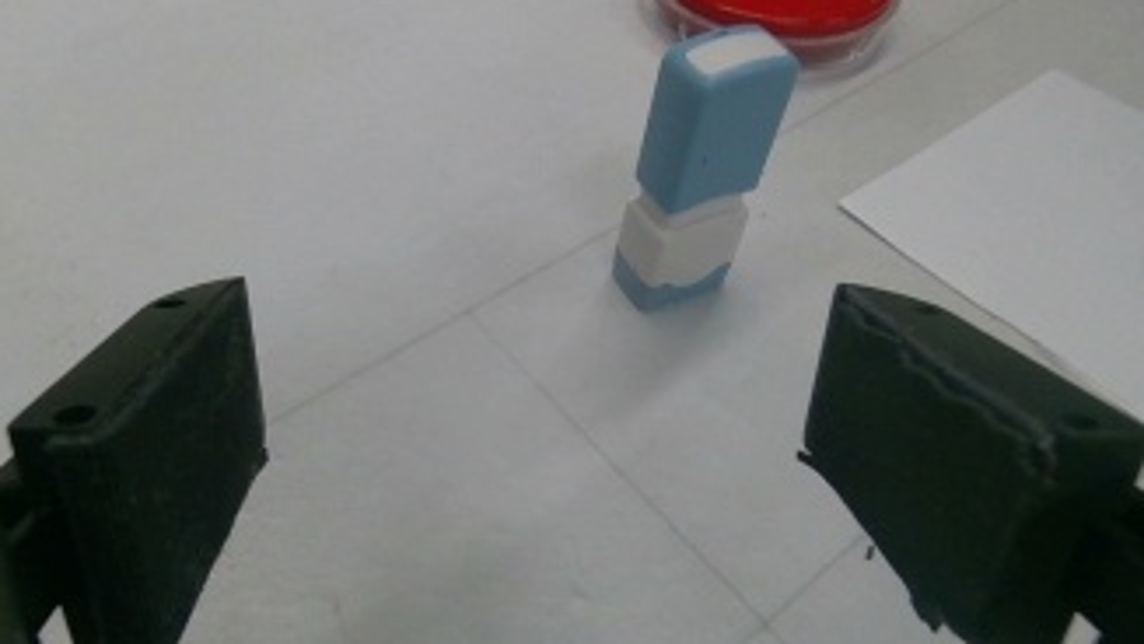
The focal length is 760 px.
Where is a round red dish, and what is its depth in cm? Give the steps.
Pixel: (823, 15)
Endpoints: (669, 22), (886, 22)
Span in the image = 886 − 669 = 217 px
True span ≈ 6.4 cm
Depth = focal length × true span / span in the image = 760 × 6.4 / 217 = 22.4 cm
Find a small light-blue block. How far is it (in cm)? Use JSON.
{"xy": [725, 78], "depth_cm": 13.2}
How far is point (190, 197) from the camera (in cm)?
19.7
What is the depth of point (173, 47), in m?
0.234
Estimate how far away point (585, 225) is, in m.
0.194
